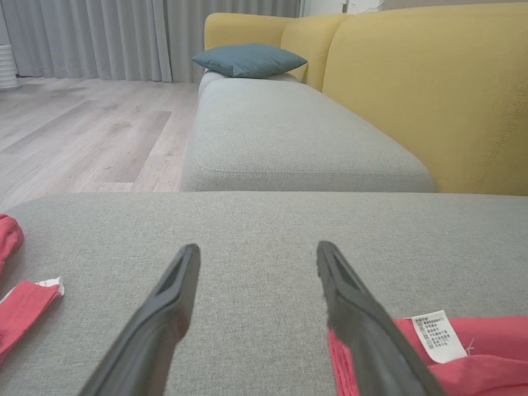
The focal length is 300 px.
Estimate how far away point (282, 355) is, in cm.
21.1
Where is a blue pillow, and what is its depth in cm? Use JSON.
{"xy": [253, 60], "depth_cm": 153.4}
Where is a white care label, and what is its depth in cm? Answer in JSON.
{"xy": [434, 329], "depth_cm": 20.1}
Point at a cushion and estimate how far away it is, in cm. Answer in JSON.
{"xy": [468, 254], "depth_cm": 31.5}
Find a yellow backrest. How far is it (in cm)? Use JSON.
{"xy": [498, 84], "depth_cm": 55.1}
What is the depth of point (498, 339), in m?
0.194
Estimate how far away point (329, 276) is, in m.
0.090
